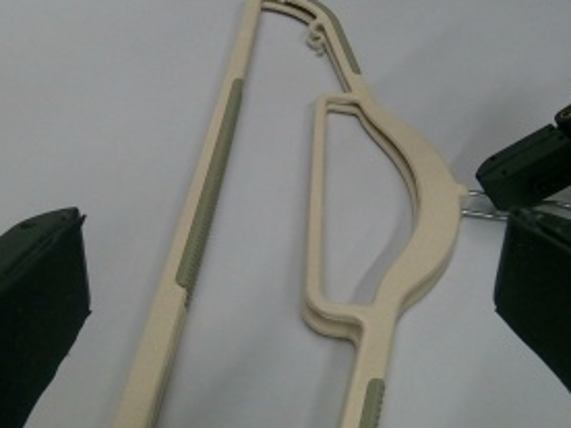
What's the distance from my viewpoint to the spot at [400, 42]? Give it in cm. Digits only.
34.3
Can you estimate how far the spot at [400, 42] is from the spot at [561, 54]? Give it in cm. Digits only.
12.5
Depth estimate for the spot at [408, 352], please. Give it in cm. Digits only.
17.8
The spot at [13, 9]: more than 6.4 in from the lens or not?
Yep.
